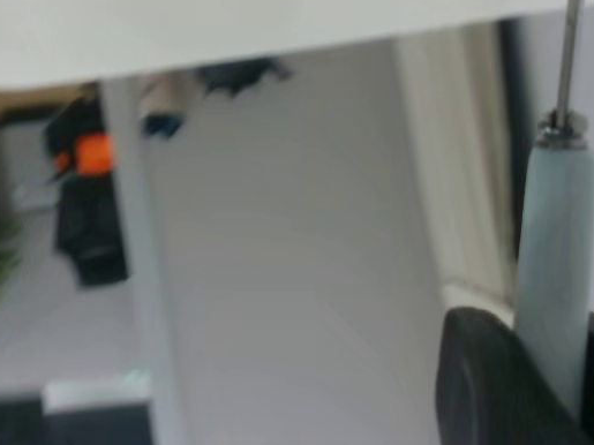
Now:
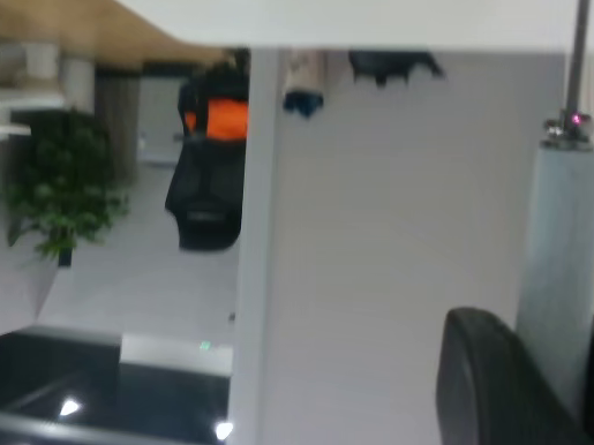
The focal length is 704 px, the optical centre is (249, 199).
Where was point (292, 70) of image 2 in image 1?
[144, 96]
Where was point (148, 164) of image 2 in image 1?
[28, 211]
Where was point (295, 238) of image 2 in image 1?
[184, 258]
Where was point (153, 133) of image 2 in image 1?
[28, 178]
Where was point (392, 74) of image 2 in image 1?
[245, 83]
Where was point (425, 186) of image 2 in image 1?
[298, 181]
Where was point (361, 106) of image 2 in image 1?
[222, 115]
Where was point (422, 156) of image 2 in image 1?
[290, 153]
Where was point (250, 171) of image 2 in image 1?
[125, 200]
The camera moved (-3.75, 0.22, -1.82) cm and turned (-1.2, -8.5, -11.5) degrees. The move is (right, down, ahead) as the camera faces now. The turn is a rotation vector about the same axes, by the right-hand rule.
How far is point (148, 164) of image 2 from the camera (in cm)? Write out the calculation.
Same point in image 1: (28, 211)
Lens distortion: small
Without the rotation = (28, 211) rotated by (1.2, 8.5, 11.5) degrees = (141, 164)
Disparity in x = 141 - 148 = -7 px, too small to triangulate
Estimated depth ≈ 516.4 cm
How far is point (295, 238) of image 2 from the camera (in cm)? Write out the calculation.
Same point in image 1: (184, 258)
Lens distortion: small
Without the rotation = (184, 258) rotated by (1.2, 8.5, 11.5) degrees = (279, 239)
Disparity in x = 279 - 295 = -16 px
Pixels from centre = 279 - 249 = 30 px
Depth = (focal length * move right - pixels from centre * move ahead) / disparity = (704 * (-3.75) - 30 * (-1.82)) / (-16) = (-2640 - (-54.6)) / (-16) = -2585.4 / (-16) = 161.6 cm
